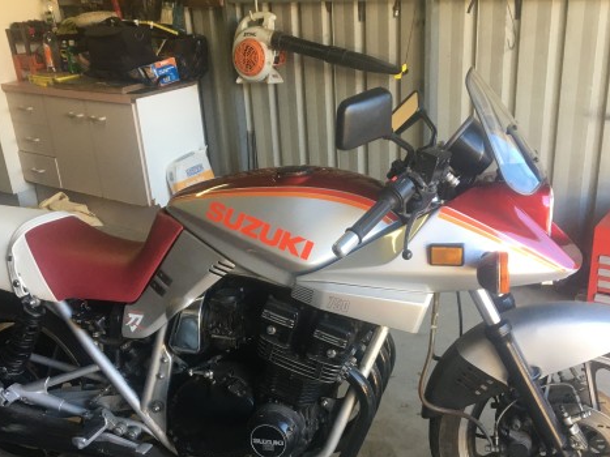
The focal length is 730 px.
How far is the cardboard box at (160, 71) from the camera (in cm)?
380.1
